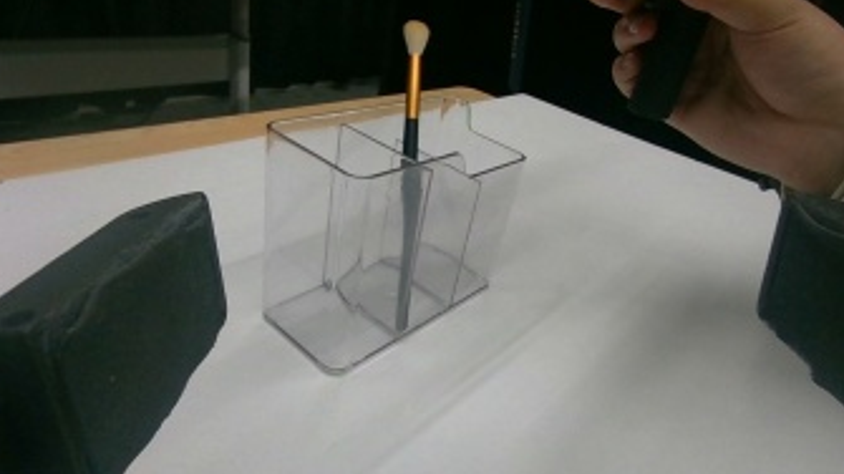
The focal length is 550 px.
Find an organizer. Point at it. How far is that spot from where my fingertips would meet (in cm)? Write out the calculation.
Where the fingertips would meet: at (477, 208), depth ≈ 10.8 cm
Organizer: at (384, 223), depth ≈ 22.6 cm
Ahead = object depth − fingertip depth = 22.6 − 10.8 = 11.8 cm
Right of the fingertips ≈ -3.3 cm
Down from the fingertips ≈ 0.1 cm
Distance = √(ahead² + right² + down²) = √(11.8² + (-3.3)² + 0.1²) = 12.3 cm
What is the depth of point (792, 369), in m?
0.326
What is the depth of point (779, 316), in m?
0.082
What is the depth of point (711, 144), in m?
0.308
